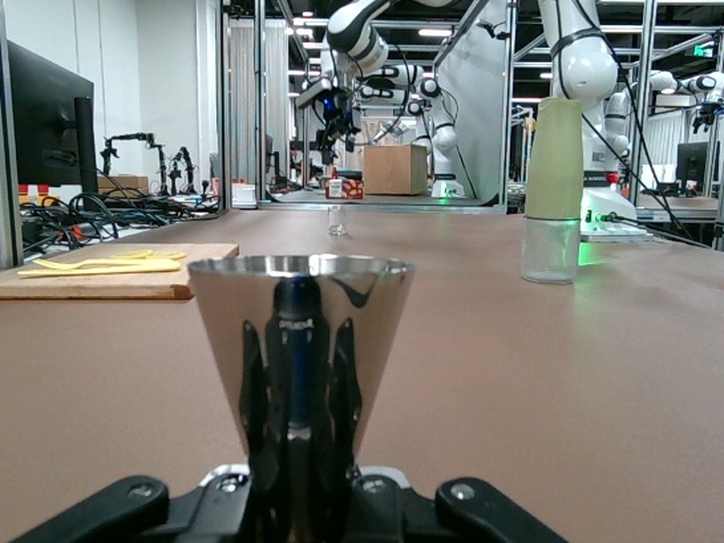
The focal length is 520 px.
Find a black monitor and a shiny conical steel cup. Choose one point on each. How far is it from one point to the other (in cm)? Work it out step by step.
Black monitor: pixel (52, 97), depth ≈ 132.4 cm
Shiny conical steel cup: pixel (300, 325), depth ≈ 8.3 cm
Offset across the image ≈ 85.9 cm
Depth offset = 132.4 − 8.3 = 124.1 cm
Distance = √(offset across the image² + depth offset²) = √(85.9² + 124.1²) = 150.9 cm
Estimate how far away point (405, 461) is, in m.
0.246
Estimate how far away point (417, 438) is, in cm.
26.8
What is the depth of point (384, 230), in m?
1.280
